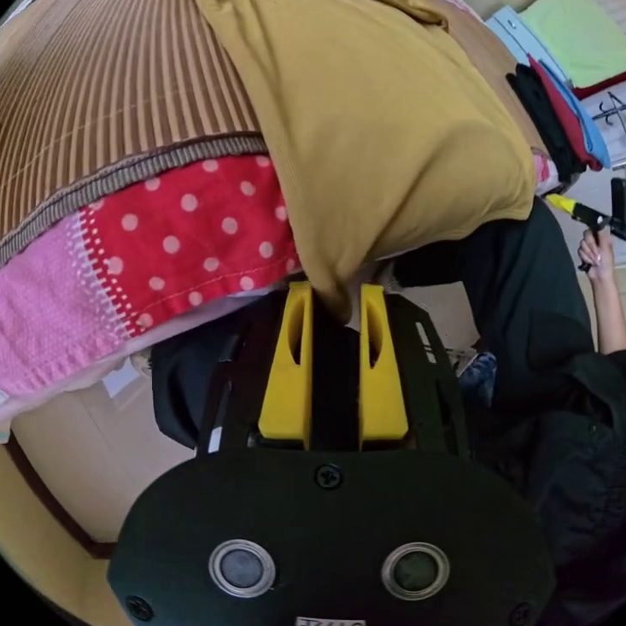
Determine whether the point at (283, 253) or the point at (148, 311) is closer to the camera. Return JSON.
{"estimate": "point at (148, 311)"}
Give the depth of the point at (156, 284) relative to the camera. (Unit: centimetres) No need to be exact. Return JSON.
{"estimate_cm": 10}
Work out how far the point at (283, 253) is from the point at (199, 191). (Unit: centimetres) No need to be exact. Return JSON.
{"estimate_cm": 5}
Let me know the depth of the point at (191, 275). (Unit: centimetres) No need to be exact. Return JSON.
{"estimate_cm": 11}
